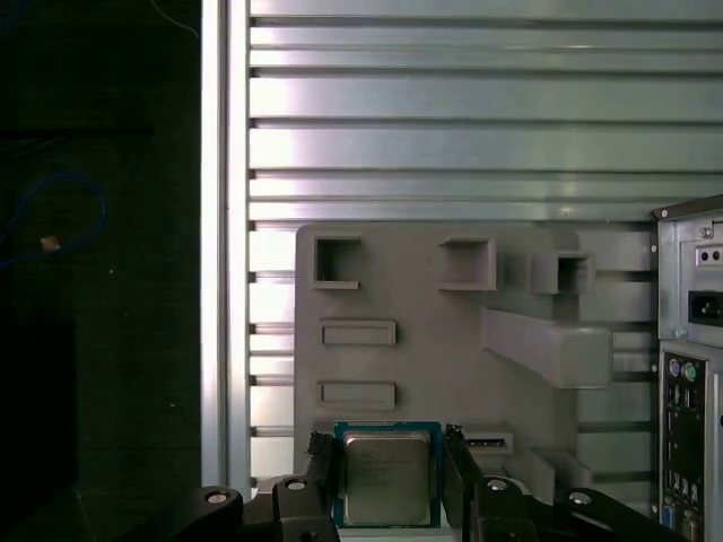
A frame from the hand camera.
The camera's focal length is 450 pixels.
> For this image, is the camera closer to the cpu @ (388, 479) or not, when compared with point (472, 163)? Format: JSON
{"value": true}
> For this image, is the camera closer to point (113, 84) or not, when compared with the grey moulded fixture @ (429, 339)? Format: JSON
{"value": false}
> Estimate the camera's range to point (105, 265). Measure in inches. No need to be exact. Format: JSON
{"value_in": 47}
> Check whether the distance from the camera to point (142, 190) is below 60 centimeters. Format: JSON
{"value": false}
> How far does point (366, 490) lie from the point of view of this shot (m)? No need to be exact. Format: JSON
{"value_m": 0.14}
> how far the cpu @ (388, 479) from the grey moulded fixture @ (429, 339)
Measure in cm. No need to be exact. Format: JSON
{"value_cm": 20}
